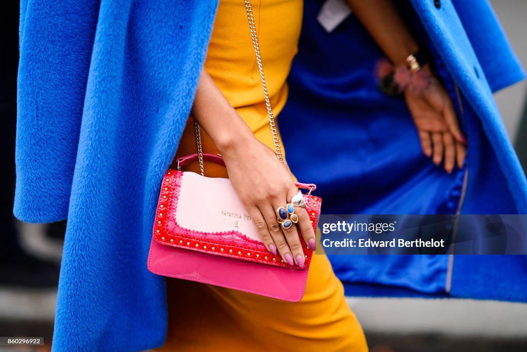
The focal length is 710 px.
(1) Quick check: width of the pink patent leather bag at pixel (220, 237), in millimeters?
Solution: 205
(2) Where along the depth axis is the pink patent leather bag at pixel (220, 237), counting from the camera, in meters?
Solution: 0.869
